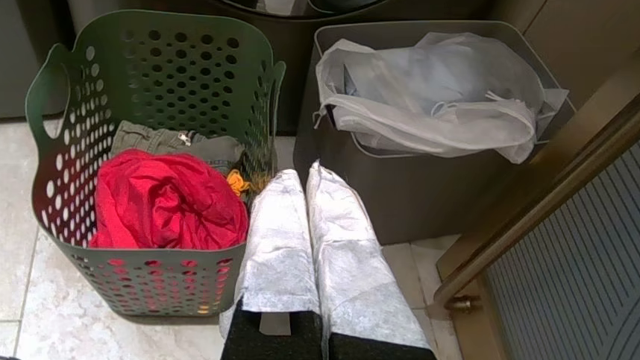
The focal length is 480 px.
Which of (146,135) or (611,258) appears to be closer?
(611,258)

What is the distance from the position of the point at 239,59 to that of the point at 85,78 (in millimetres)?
234

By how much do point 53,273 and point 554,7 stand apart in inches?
36.19

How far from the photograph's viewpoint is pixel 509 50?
0.79 m

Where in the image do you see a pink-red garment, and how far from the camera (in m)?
[168,201], 0.661 m

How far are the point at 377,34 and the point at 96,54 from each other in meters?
0.44

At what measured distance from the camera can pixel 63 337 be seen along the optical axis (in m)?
0.68

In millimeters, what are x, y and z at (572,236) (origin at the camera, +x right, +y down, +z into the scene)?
(302, 70, 611)

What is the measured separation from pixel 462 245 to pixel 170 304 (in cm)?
48.4

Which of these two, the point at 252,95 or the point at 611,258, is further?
the point at 252,95

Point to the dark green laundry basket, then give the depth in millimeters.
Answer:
(151, 157), 703 millimeters

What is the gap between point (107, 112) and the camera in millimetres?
749

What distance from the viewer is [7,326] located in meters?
0.67

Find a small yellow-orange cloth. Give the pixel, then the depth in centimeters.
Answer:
[236,182], 78.1 centimeters

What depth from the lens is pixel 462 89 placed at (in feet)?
2.31

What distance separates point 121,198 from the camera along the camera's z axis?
655 mm

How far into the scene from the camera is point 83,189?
0.65 metres

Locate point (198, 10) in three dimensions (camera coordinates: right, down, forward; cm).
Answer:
(-18.9, -26.2, 73.6)

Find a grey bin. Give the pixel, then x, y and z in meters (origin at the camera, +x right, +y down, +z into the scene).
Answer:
(420, 186), at (0.148, 0.011, 0.741)

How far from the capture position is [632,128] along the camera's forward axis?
46.2cm
